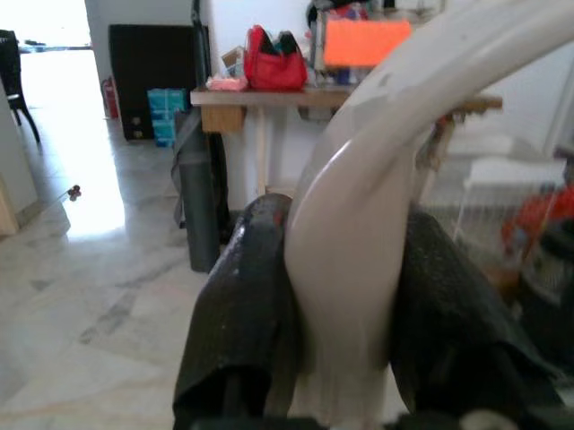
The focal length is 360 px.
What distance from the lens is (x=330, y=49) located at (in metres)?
1.177

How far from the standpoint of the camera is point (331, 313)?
0.064m

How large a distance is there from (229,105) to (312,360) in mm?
1120

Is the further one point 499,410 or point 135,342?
point 135,342

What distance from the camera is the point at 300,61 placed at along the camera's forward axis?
116.8 cm

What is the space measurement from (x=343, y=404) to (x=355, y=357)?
0.046ft

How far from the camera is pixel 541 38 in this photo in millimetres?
68

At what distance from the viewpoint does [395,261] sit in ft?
0.202

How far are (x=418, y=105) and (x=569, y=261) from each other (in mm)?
1172

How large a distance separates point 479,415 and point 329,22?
124.5 centimetres

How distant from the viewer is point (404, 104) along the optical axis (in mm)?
79

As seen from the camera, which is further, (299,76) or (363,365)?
(299,76)

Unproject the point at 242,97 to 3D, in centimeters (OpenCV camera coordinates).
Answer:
(-13.9, -34.2, 110.3)

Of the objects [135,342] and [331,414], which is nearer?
[331,414]

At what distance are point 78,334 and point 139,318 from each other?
0.601ft

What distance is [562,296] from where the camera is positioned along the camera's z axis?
985 mm

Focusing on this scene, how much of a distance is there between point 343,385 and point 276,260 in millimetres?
32

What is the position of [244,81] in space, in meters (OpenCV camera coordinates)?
(-0.138, -0.401, 1.139)

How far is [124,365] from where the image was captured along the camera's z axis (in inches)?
41.10

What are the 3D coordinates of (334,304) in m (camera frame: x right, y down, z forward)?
(0.008, 0.017, 0.063)

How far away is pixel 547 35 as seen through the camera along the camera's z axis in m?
0.067
